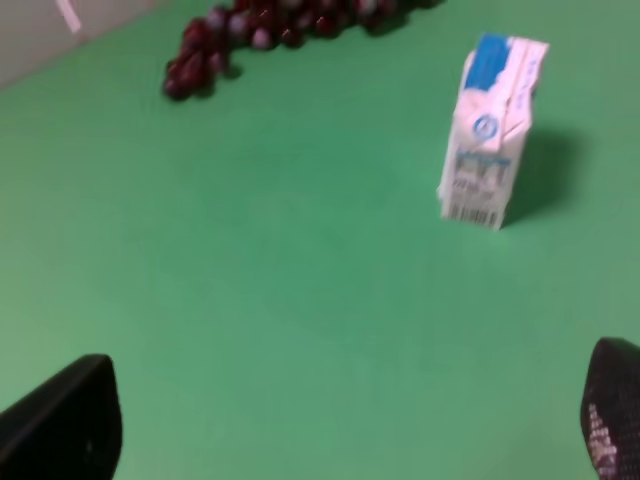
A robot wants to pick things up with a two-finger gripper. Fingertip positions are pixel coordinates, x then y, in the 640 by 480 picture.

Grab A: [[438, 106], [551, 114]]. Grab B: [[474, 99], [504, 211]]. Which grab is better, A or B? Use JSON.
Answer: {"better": "A", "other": "finger_hits_object"}

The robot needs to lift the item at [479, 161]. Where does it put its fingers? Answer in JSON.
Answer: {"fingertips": [[438, 109], [544, 128]]}

